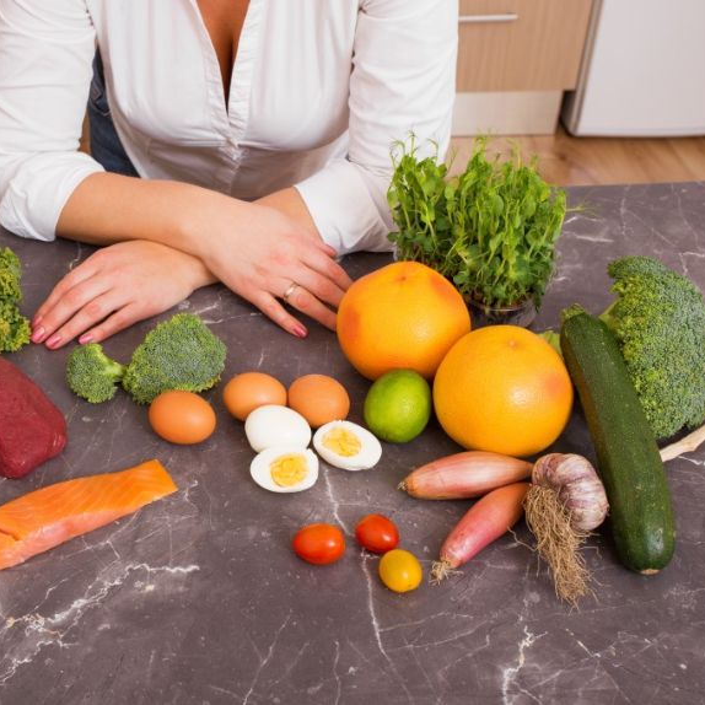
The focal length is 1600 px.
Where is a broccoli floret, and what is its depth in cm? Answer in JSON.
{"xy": [667, 343], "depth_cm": 136.3}
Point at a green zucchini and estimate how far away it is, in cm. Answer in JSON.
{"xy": [620, 446], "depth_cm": 130.5}
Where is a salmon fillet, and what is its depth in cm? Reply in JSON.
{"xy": [60, 515], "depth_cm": 131.5}
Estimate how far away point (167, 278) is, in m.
1.552
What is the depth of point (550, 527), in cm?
127.5
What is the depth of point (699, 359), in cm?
137.1
